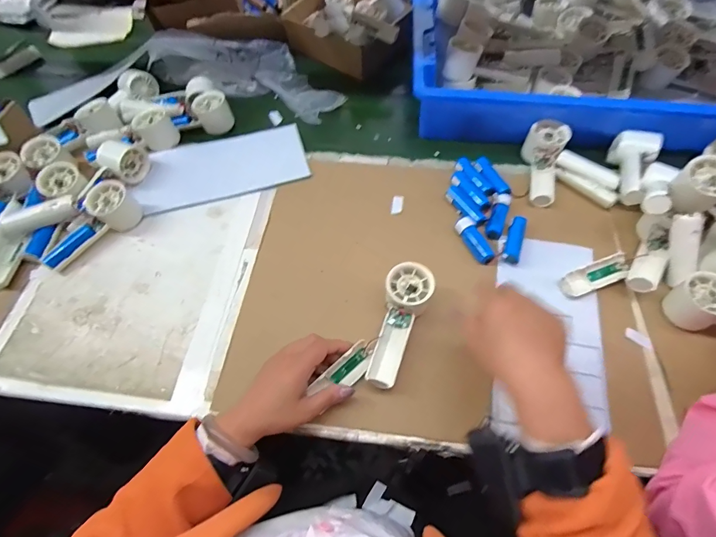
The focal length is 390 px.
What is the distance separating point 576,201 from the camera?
612 millimetres

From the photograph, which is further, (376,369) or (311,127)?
(311,127)

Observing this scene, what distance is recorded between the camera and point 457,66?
2.222 ft

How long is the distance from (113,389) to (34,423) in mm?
323

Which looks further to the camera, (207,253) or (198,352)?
(207,253)

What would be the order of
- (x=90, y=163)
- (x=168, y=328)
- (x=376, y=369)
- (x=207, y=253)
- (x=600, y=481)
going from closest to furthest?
(x=600, y=481), (x=376, y=369), (x=168, y=328), (x=207, y=253), (x=90, y=163)

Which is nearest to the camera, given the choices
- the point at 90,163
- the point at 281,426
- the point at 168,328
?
the point at 281,426

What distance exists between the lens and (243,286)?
1.811ft

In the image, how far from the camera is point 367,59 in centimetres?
76.8

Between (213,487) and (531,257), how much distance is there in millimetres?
474

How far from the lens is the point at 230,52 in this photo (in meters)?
0.728

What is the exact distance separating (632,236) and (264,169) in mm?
566

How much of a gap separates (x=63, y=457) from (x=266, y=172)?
621mm

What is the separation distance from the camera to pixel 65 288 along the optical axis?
54.6 centimetres

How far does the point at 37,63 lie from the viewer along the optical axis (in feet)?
2.793

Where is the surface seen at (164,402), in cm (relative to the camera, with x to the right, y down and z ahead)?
(-22.9, 15.8, 46.5)

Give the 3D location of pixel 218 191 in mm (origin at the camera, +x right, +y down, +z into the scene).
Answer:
(-227, -125, 639)

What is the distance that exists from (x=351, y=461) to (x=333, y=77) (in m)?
0.960

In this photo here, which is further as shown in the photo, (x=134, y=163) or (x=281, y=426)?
(x=134, y=163)

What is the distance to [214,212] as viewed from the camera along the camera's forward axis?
0.626m

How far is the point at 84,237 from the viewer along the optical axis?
563mm

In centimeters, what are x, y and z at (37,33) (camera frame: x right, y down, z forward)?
(-75.0, -55.0, 92.1)

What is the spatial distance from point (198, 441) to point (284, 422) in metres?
0.084
